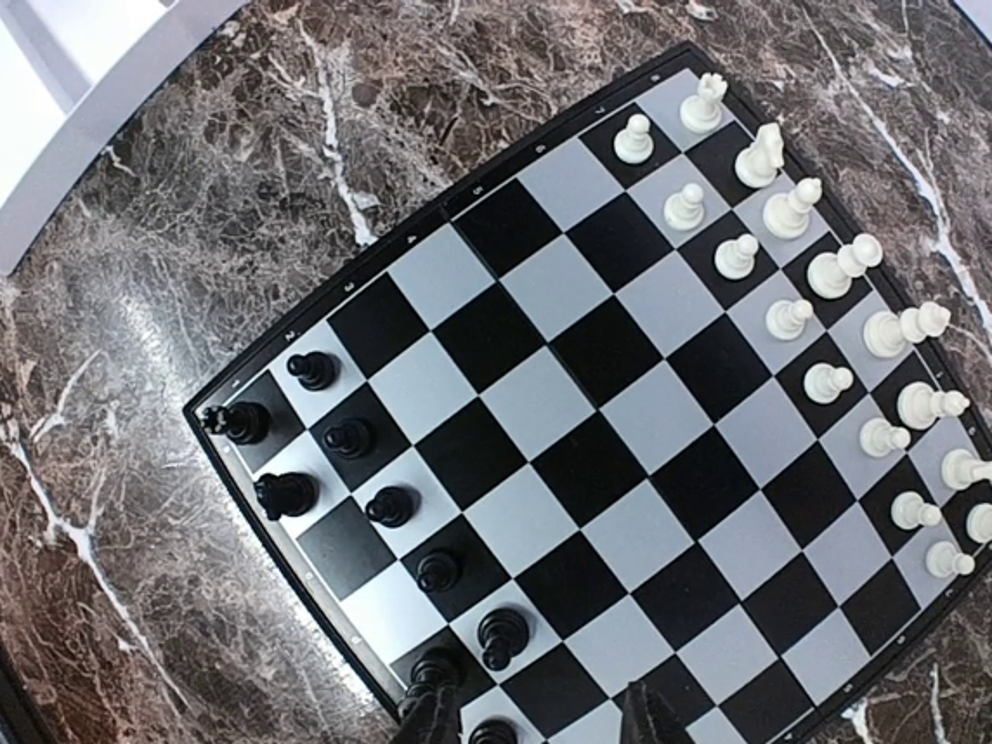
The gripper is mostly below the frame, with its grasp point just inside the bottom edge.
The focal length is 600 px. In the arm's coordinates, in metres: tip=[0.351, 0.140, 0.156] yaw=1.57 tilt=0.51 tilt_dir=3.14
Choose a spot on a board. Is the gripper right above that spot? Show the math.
Board: at (607, 437)
Where the gripper would land: (541, 577)
Offset right in the image ≈ 0.024 m
Offset up in the image ≈ 0.052 m
Image right, in the arm's axes = (cos(yaw), sin(yaw)) = (cos(1.57), sin(1.57)) = (0.001, 1.000)
Image up, in the arm's axes = (-sin(yaw), cos(yaw)) = (-1.000, 0.001)
Move = offset right × image right + offset up × image up = 0.024 × (0.001, 1.000) + 0.052 × (-1.000, 0.001) = (-0.052, 0.024) m
Goal = tip + move = (0.351, 0.140) + (-0.052, 0.024) = (0.299, 0.164) m
Distance to move = √((-0.052)² + 0.024²) = 0.057 m
Lined up (within 0.02 m)? 0.057 ≥ 0.02, so no
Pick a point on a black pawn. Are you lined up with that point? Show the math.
Black pawn: at (503, 632)
Where the gripper would land: (541, 577)
Offset right in the image ≈ -0.015 m
Offset up in the image ≈ -0.020 m
Image right, in the arm's axes = (cos(yaw), sin(yaw)) = (cos(1.57), sin(1.57)) = (0.001, 1.000)
Image up, in the arm's axes = (-sin(yaw), cos(yaw)) = (-1.000, 0.001)
Move = offset right × image right + offset up × image up = -0.015 × (0.001, 1.000) + (-0.020) × (-1.000, 0.001) = (0.020, -0.015) m
Goal = tip + move = (0.351, 0.140) + (0.020, -0.015) = (0.371, 0.125) m
Distance to move = √(0.020² + (-0.015)²) = 0.025 m
Lined up (within 0.02 m)? 0.025 ≥ 0.02, so no
